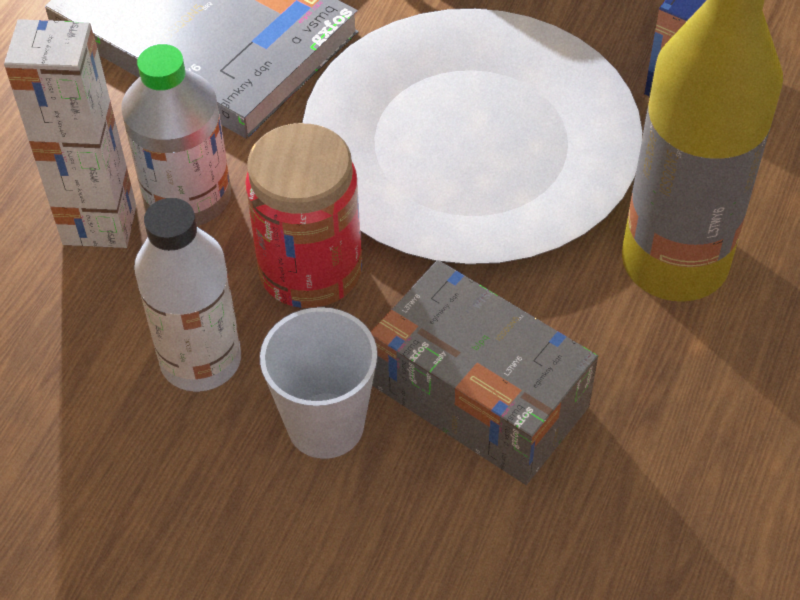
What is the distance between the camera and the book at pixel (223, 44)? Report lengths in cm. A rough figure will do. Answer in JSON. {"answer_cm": 114}
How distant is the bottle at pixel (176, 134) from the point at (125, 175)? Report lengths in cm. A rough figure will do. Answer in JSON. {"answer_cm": 7}
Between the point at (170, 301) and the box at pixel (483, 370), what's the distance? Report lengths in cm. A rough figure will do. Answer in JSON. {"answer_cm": 20}
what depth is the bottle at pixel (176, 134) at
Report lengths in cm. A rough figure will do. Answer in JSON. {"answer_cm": 98}
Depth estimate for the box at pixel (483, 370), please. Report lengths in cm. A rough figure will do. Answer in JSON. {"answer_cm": 91}
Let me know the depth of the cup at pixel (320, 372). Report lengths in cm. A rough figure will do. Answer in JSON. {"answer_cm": 96}
